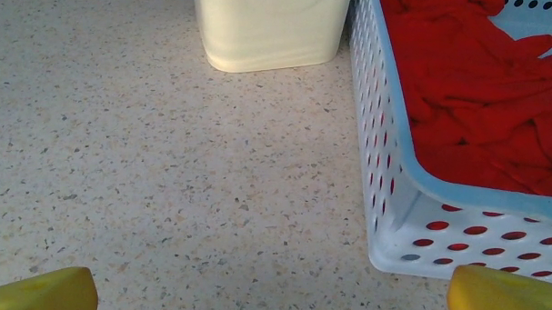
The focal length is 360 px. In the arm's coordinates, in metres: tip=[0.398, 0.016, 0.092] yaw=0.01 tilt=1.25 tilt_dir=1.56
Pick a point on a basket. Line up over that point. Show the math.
Basket: at (431, 225)
Where the gripper would land: below the picture
Error right in the picture ≈ 0.065 m
Error up in the picture ≈ 0.038 m
Picture right, in the arm's axes = (cos(yaw), sin(yaw)) = (cos(0.01), sin(0.01)) = (1.000, 0.010)
Picture up, in the arm's axes = (-sin(yaw), cos(yaw)) = (-0.010, 1.000)
Move = error right · picture right + error up · picture up = 0.065 · (1.000, 0.010) + 0.038 · (-0.010, 1.000) = (0.065, 0.039) m
Goal = tip + move = (0.398, 0.016) + (0.065, 0.039) = (0.463, 0.055) m
Distance to move = √(0.065² + 0.039²) = 0.076 m
Lined up before moving (within 0.02 m)? 0.076 ≥ 0.02, so no
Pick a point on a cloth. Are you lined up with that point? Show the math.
Cloth: at (479, 86)
Where the gripper would land: below the picture
Error right in the picture ≈ 0.143 m
Error up in the picture ≈ 0.159 m
Picture right, in the arm's axes = (cos(yaw), sin(yaw)) = (cos(0.01), sin(0.01)) = (1.000, 0.010)
Picture up, in the arm's axes = (-sin(yaw), cos(yaw)) = (-0.010, 1.000)
Move = error right · picture right + error up · picture up = 0.143 · (1.000, 0.010) + 0.159 · (-0.010, 1.000) = (0.141, 0.160) m
Goal = tip + move = (0.398, 0.016) + (0.141, 0.160) = (0.539, 0.176) m
Distance to move = √(0.141² + 0.160²) = 0.213 m
Lined up (within 0.02 m)? 0.213 ≥ 0.02, so no
